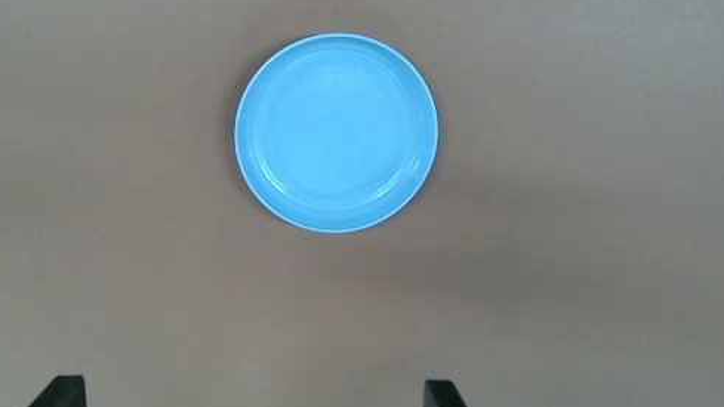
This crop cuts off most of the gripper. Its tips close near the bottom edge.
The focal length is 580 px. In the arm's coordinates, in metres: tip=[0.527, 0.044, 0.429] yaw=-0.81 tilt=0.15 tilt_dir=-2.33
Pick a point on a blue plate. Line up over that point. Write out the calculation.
Blue plate: pixel (335, 120)
Spot straight below the gripper: (279, 131)
Gap right in the image ≈ 0.056 m
Gap up in the image ≈ 0.011 m
Image right, in the arm's axes = (cos(yaw), sin(yaw)) = (cos(-0.81), sin(-0.81)) = (0.689, -0.724)
Image up, in the arm's axes = (-sin(yaw), cos(yaw)) = (0.724, 0.689)
Move = gap right × image right + gap up × image up = 0.056 × (0.689, -0.724) + 0.011 × (0.724, 0.689) = (0.047, -0.033) m
Target = tip + move = (0.527, 0.044) + (0.047, -0.033) = (0.574, 0.011) m
Distance to move = √(0.047² + (-0.033)²) = 0.057 m
Lined up before moving (within 0.02 m)? 0.057 ≥ 0.02, so no
